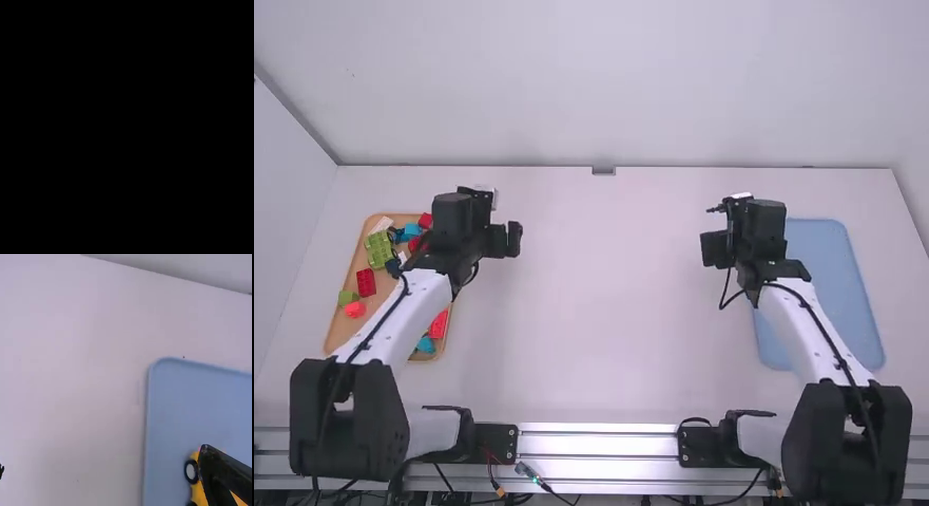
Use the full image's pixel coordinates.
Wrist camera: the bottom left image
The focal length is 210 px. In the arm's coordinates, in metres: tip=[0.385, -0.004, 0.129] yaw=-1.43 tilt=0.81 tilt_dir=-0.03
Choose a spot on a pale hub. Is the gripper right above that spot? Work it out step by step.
Pale hub: pixel (190, 471)
Where the gripper would land: (75, 456)
Gap right in the picture ≈ 0.144 m
Gap up in the picture ≈ -0.019 m
Picture right, in the arm's axes = (cos(yaw), sin(yaw)) = (cos(-1.43), sin(-1.43)) = (0.140, -0.990)
Picture up, in the arm's axes = (-sin(yaw), cos(yaw)) = (0.990, 0.140)
Move = gap right × picture right + gap up × picture up = 0.144 × (0.140, -0.990) + (-0.019) × (0.990, 0.140) = (0.001, -0.145) m
Target = tip + move = (0.385, -0.004) + (0.001, -0.145) = (0.386, -0.149) m
Distance to move = √(0.001² + (-0.145)²) = 0.145 m
Lined up (within 0.02 m)? 0.145 ≥ 0.02, so no
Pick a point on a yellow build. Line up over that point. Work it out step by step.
Yellow build: pixel (198, 493)
Where the gripper would land: (75, 456)
Gap right in the picture ≈ 0.143 m
Gap up in the picture ≈ -0.043 m
Picture right, in the arm's axes = (cos(yaw), sin(yaw)) = (cos(-1.43), sin(-1.43)) = (0.140, -0.990)
Picture up, in the arm's axes = (-sin(yaw), cos(yaw)) = (0.990, 0.140)
Move = gap right × picture right + gap up × picture up = 0.143 × (0.140, -0.990) + (-0.043) × (0.990, 0.140) = (-0.023, -0.148) m
Target = tip + move = (0.385, -0.004) + (-0.023, -0.148) = (0.362, -0.152) m
Distance to move = √((-0.023)² + (-0.148)²) = 0.150 m
Lined up already (within 0.02 m)? 0.150 ≥ 0.02, so no
